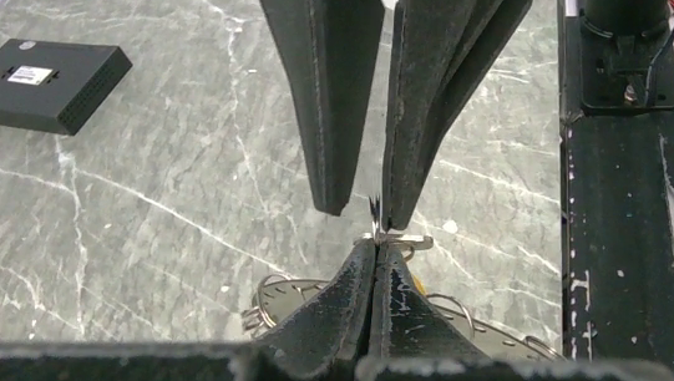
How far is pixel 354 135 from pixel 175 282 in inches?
11.42

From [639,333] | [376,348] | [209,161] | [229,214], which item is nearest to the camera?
[376,348]

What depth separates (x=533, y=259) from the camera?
1.074ft

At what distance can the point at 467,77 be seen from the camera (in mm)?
144

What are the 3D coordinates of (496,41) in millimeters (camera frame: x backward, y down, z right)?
(-147, -42, 45)

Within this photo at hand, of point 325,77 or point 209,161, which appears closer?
point 325,77

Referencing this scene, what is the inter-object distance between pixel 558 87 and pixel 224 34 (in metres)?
0.343

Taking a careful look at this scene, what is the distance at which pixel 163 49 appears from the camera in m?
0.584

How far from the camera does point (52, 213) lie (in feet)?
1.565

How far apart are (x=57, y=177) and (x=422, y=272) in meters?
0.346

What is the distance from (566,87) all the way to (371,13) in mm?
307

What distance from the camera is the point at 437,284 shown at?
1.107ft

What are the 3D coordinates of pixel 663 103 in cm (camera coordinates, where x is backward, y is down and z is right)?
(-35.5, -6.2, 23.2)

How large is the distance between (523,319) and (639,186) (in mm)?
121

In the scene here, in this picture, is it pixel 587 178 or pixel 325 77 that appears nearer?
pixel 325 77

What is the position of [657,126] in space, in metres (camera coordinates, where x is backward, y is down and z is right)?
(-0.352, -0.045, 0.225)

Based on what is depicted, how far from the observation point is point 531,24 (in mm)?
456

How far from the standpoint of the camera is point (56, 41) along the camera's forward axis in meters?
0.600

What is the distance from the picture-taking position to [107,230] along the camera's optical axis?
1.467ft

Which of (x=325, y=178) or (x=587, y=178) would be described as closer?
(x=325, y=178)

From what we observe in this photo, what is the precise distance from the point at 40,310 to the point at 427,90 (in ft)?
1.309

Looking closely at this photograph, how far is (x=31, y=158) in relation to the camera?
0.530 metres

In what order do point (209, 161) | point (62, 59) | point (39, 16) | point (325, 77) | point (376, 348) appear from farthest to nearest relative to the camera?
point (39, 16), point (62, 59), point (209, 161), point (325, 77), point (376, 348)
